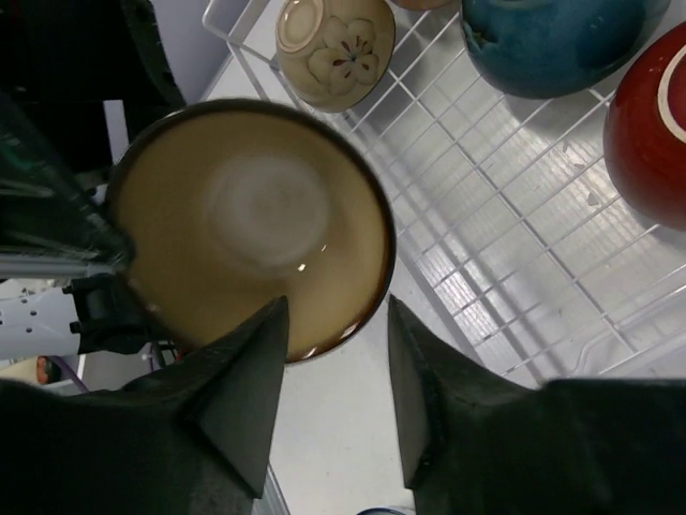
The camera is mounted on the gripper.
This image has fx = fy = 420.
Q1. If you cut the photo in half but wanted to keep the part of the dish rack at (549, 281), which half would you throw away, right or left?
(A) right
(B) left
A1. (B) left

Q2. Would cropping away the right half of the photo leave the part of the red bowl at (646, 117) in it?
(A) yes
(B) no
A2. (B) no

